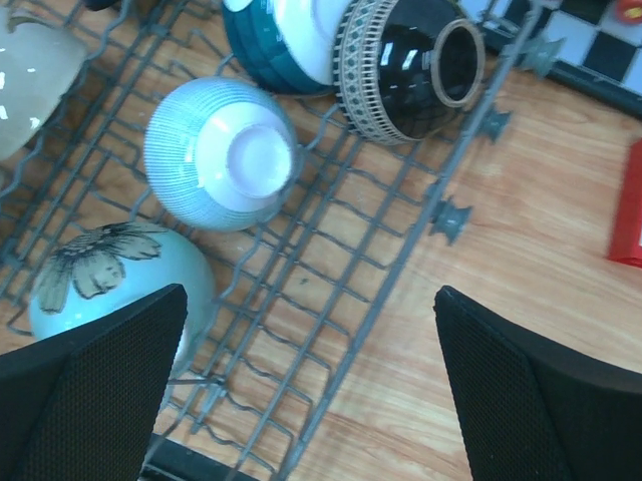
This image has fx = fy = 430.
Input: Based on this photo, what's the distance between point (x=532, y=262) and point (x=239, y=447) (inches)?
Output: 10.6
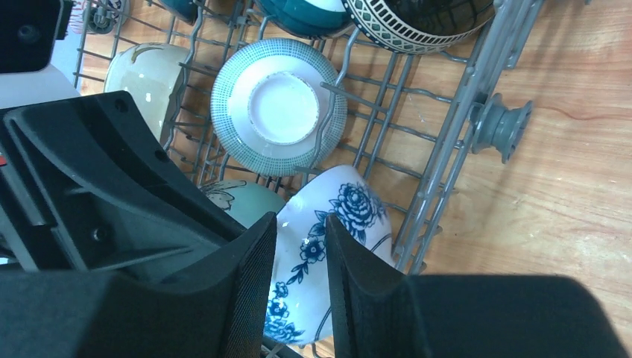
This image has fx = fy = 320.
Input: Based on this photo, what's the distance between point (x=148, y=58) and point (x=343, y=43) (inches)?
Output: 7.3
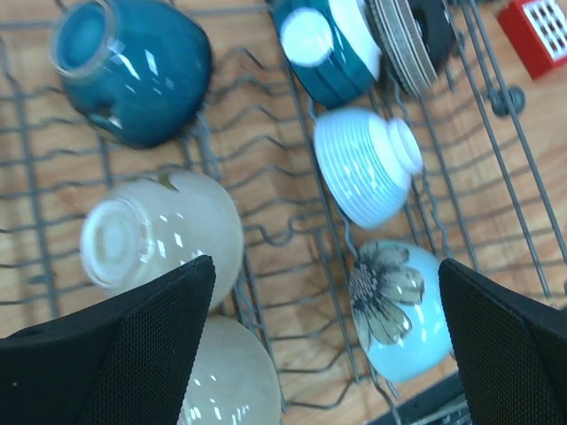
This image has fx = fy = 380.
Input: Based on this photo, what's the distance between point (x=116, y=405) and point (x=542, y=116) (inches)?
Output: 20.9
